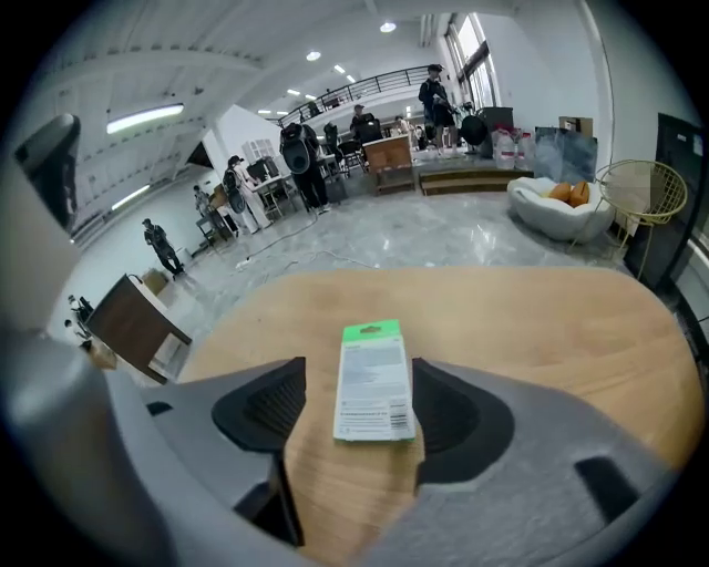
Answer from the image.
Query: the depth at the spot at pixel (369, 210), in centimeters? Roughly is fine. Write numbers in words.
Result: One hundred ninety-nine centimetres
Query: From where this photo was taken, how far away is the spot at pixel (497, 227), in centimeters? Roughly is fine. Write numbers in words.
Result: One hundred eight centimetres
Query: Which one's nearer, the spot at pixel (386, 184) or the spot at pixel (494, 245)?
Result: The spot at pixel (494, 245)
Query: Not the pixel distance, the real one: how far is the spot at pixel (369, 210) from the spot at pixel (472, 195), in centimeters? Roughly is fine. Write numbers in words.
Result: One hundred twenty-seven centimetres
